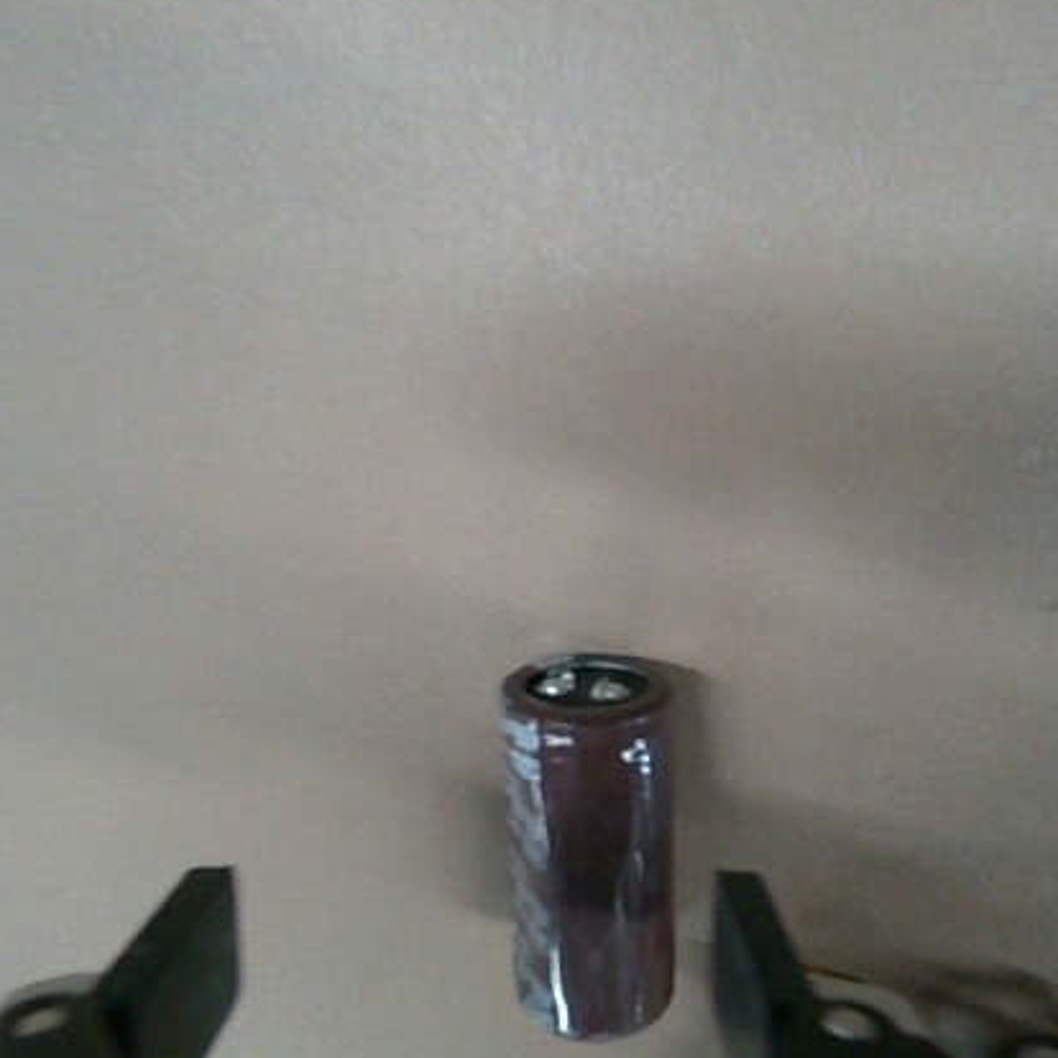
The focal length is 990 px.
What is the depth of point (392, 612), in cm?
18.9
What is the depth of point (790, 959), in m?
0.126
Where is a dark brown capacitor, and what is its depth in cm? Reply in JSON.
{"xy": [591, 865], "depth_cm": 16.0}
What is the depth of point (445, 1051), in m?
0.215
